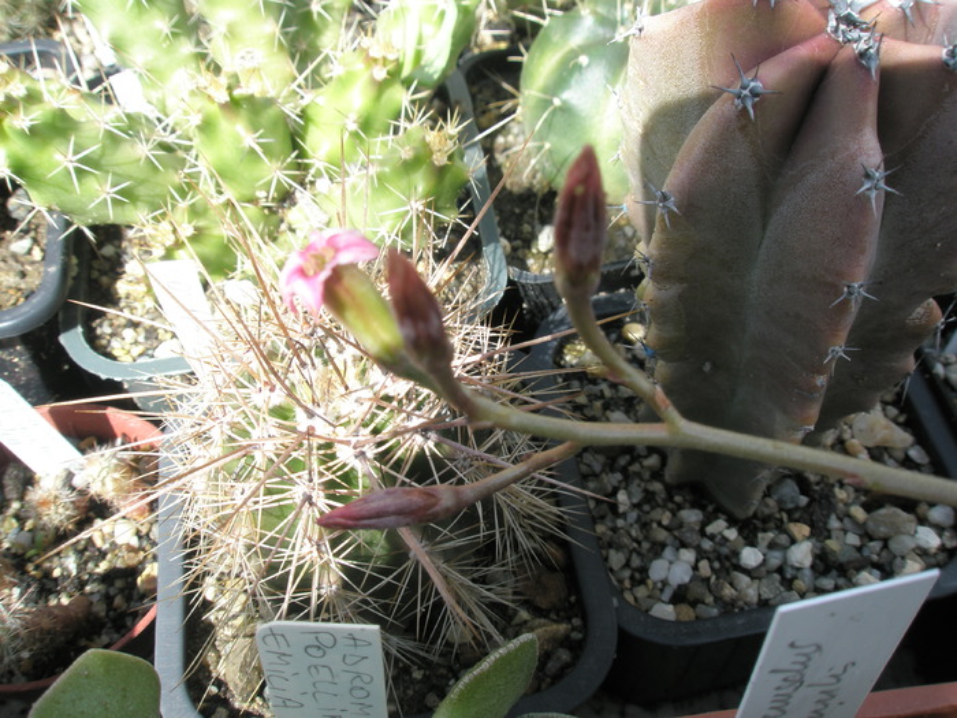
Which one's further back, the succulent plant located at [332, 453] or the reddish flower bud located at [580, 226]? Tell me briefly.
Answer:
Looks like the succulent plant.
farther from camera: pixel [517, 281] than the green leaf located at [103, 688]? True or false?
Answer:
true
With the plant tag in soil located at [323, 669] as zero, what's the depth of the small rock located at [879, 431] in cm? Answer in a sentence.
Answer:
The gap is 7.1 cm.
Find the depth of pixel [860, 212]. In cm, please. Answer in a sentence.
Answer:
It's 15.9 cm away.
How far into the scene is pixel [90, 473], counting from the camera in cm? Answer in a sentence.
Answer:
I'd estimate 23.2 cm.
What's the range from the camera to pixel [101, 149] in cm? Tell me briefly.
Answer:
Around 24.1 cm.
